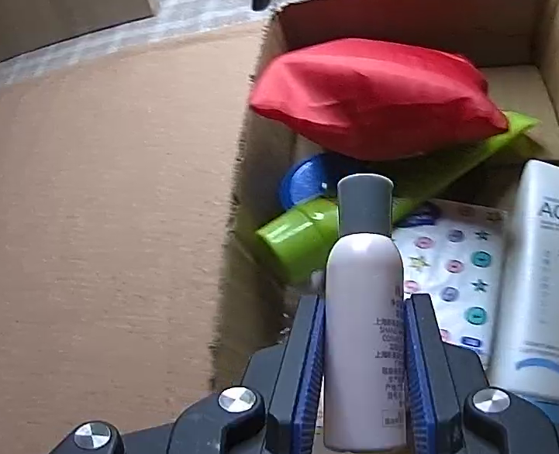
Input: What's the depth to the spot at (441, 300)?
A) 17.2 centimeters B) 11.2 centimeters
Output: A
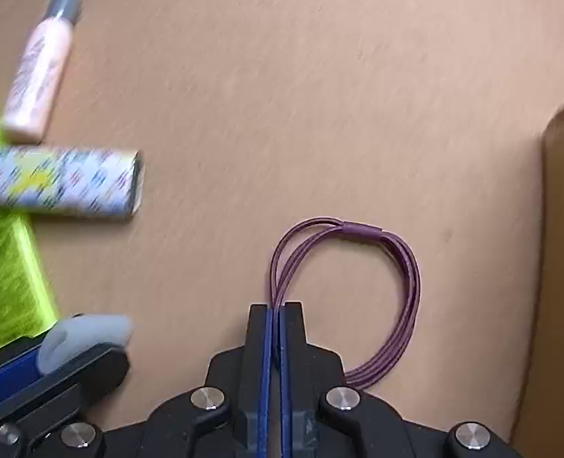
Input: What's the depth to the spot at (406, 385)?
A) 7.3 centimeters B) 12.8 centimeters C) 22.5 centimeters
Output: B
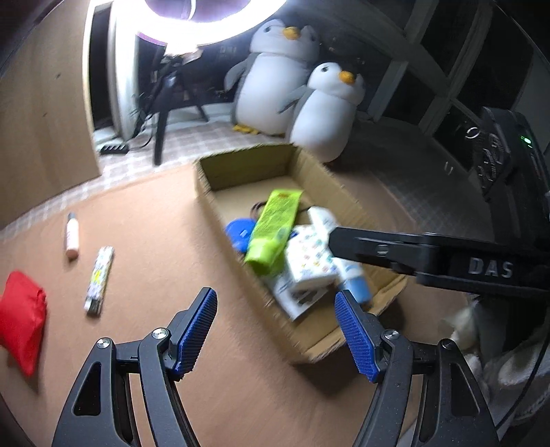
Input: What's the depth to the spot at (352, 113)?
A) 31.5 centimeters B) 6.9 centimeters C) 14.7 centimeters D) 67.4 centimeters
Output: A
